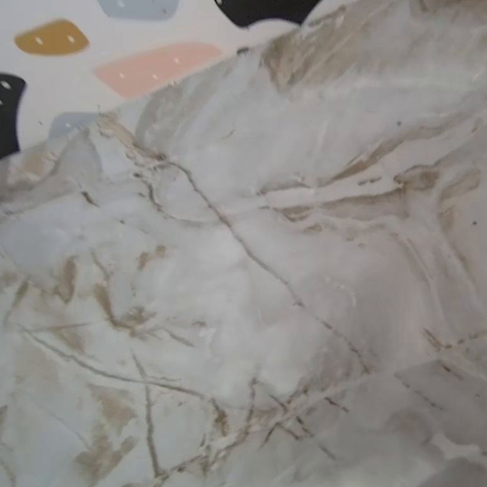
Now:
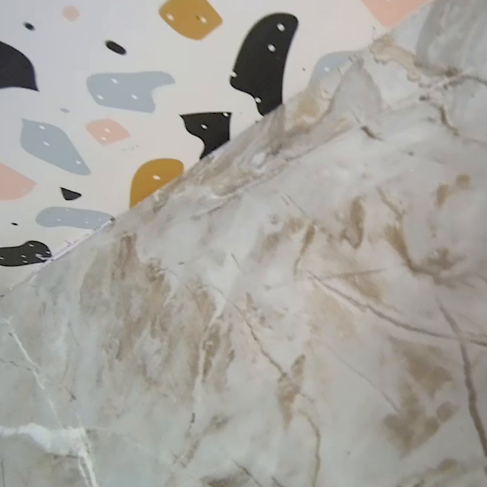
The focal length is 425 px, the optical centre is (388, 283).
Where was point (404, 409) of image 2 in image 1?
[95, 446]
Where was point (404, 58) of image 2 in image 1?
[125, 136]
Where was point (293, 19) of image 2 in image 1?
[19, 80]
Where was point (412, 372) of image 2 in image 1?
[105, 413]
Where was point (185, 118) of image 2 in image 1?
out of view
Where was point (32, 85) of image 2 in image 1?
out of view
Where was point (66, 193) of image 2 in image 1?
out of view
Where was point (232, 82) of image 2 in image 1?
out of view
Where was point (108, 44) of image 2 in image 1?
out of view
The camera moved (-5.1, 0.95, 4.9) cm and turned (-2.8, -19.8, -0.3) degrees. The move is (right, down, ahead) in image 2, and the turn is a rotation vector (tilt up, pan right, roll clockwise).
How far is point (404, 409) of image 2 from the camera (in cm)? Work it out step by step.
Same point in image 1: (95, 446)
Lens distortion: small, but non-square pixels can throw off triangulation
Depth: about 12.8 cm
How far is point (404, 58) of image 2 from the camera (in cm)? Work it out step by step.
Same point in image 1: (125, 136)
Lens distortion: small, but non-square pixels can throw off triangulation
Depth: about 15.9 cm
